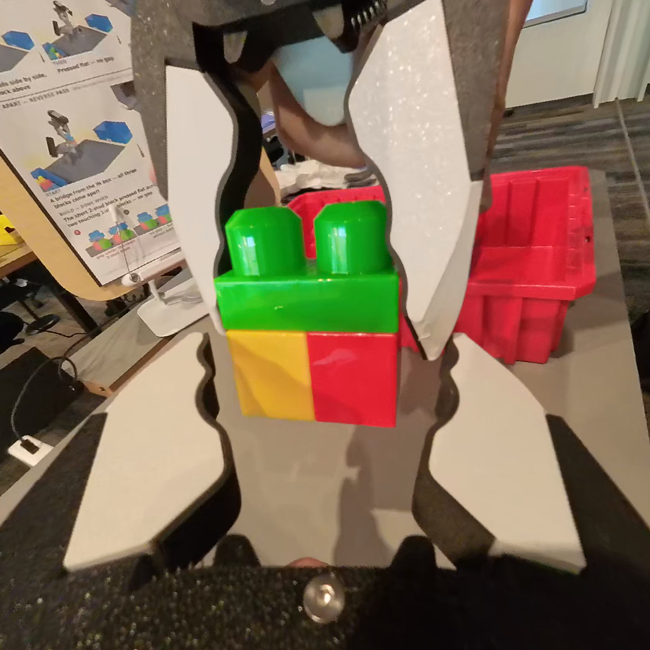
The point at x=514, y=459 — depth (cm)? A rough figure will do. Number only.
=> 7
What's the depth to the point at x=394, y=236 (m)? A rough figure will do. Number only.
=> 0.11
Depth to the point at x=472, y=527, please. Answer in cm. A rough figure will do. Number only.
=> 6
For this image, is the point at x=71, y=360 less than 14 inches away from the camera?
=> no
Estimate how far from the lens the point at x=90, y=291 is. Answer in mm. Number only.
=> 468
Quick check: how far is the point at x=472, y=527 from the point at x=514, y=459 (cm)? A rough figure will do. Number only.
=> 2
